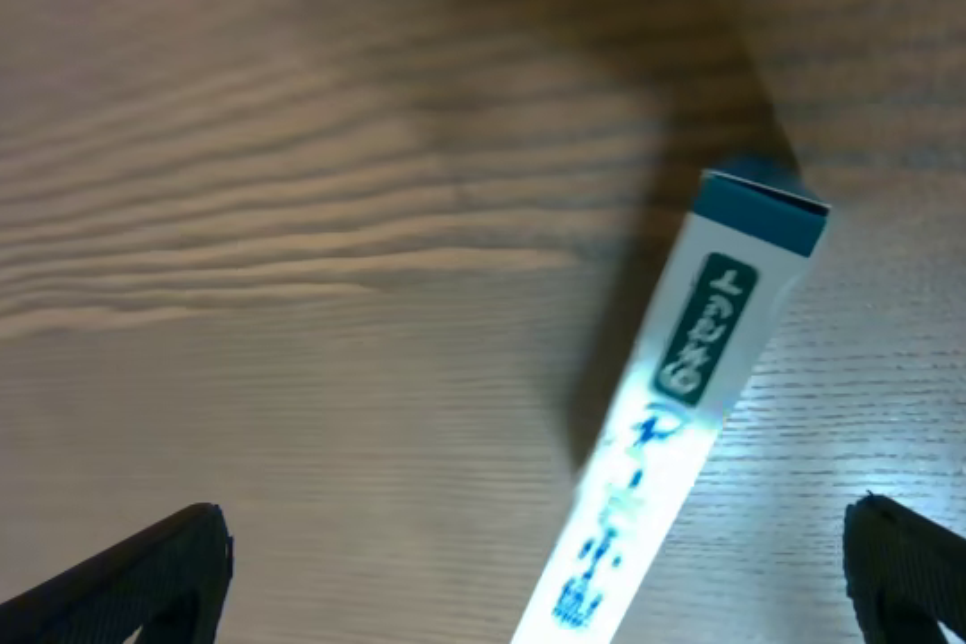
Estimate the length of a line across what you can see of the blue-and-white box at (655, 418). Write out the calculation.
Physical size: about 2.0 cm
Endpoints: (614, 401), (715, 443)
Size in pixels = sqrt((715 - 614)^2 + (443 - 401)^2) = 109 px
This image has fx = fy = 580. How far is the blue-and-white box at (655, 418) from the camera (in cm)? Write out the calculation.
Depth = focal length * physical size / size in pixels = 580 * 2.0 / 109 = 10.6 cm
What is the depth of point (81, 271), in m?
0.243
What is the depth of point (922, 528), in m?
0.078
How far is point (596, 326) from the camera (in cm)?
19.0
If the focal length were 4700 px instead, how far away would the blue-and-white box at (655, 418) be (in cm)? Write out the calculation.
Depth = focal length * physical size / size in pixels = 4700 * 2.0 / 109 = 86.2 cm
